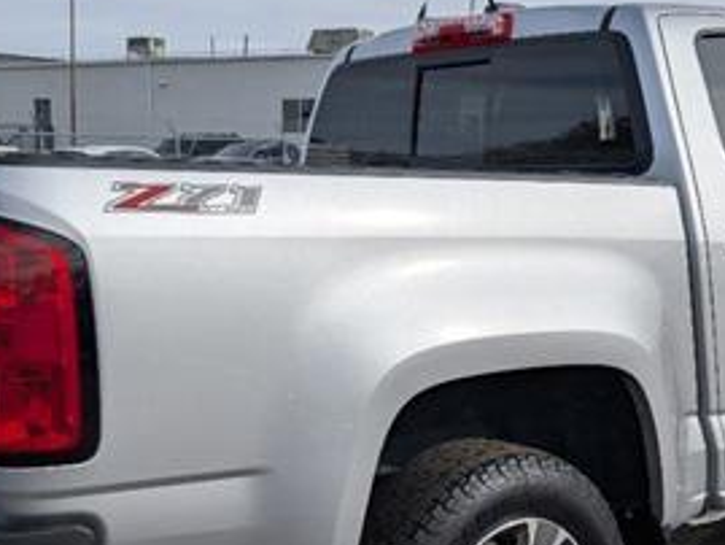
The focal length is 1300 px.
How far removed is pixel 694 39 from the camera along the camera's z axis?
3693 mm

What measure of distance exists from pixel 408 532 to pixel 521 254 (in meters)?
0.71

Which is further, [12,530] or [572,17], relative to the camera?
[572,17]

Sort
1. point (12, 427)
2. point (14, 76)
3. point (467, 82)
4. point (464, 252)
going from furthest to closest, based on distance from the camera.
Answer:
1. point (14, 76)
2. point (467, 82)
3. point (464, 252)
4. point (12, 427)

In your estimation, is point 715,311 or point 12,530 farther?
point 715,311

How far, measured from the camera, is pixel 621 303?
322cm

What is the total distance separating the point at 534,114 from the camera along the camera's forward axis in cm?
399

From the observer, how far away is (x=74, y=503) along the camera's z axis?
2452mm

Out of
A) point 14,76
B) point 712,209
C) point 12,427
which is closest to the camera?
point 12,427

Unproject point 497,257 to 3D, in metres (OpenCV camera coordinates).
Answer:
(0.31, -0.03, 3.01)

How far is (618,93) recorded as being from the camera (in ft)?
12.1

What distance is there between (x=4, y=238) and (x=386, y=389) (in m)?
0.85

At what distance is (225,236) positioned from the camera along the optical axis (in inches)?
101

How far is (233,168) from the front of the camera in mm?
2692

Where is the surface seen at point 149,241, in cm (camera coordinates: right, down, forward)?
(-40, -6, 249)

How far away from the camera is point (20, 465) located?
95.8 inches

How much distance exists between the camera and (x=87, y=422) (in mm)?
2435

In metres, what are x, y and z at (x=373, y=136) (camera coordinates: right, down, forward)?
(0.04, -0.48, 4.60)

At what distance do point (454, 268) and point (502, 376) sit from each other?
0.38m

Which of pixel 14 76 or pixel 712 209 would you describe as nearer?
pixel 712 209

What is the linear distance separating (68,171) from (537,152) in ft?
6.04

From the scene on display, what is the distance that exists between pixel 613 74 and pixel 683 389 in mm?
938

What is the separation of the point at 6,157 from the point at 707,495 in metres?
2.08
